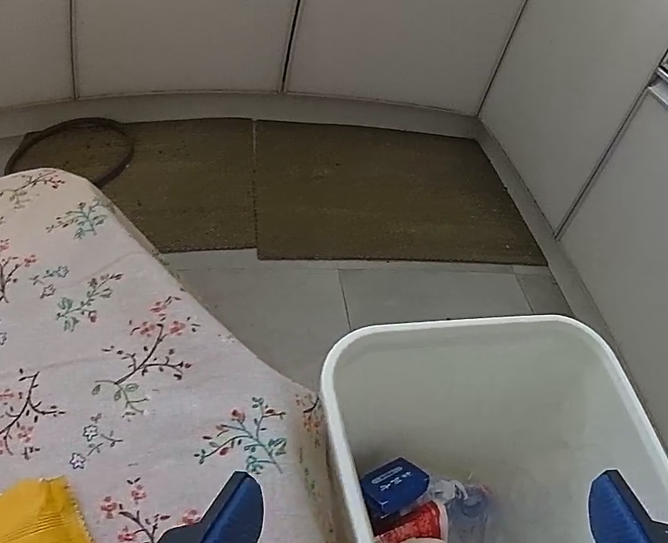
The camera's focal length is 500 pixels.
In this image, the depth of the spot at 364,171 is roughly 903 millimeters.
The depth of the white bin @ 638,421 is 289 millimeters.
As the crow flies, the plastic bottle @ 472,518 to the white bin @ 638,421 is 218 millimeters.
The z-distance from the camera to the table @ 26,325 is 274 millimeters.
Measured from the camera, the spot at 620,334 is 568 millimeters away.
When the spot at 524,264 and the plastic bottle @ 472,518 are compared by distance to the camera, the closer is the plastic bottle @ 472,518.
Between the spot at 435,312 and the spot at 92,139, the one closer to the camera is the spot at 435,312.
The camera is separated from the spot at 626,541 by 73 millimeters.
